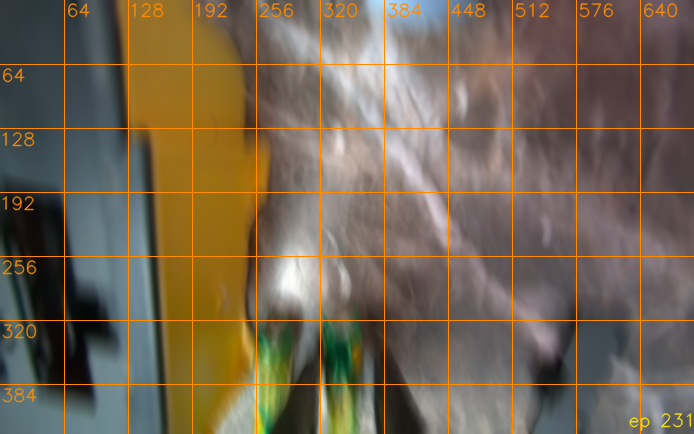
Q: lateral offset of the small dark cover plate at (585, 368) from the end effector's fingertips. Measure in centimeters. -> right 8.6
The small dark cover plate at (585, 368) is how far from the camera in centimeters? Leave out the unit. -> 8.6
